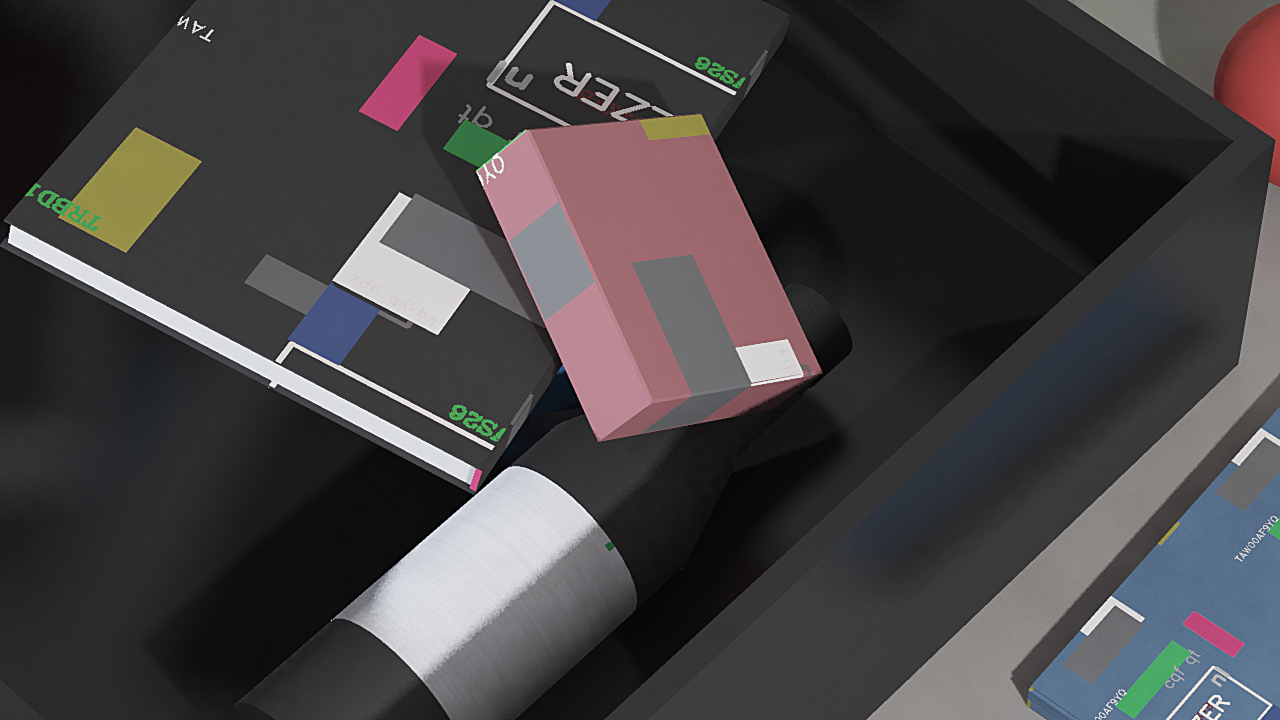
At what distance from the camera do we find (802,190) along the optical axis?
1.28 metres

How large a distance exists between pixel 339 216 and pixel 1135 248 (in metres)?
0.24

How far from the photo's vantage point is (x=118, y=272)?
1.10 metres

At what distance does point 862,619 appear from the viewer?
1109 mm

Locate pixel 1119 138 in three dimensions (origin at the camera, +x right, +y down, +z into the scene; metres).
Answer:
(0.153, -0.071, 1.183)

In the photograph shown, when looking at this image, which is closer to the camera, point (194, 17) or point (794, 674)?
point (794, 674)

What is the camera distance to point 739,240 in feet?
3.78

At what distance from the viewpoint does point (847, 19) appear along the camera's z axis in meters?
1.26

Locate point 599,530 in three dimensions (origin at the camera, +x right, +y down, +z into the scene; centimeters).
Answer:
(-1.2, 5.2, 113.8)

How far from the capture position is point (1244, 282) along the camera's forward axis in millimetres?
1192

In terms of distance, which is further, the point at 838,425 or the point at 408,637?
the point at 838,425

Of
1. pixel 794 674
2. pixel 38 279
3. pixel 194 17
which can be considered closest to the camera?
pixel 794 674

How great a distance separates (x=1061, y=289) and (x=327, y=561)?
26.4cm

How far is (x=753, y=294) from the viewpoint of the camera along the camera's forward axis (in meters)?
1.15

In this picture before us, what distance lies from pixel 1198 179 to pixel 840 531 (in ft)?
0.55

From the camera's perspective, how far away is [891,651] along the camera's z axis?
114.4 cm

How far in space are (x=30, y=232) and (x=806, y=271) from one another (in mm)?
283
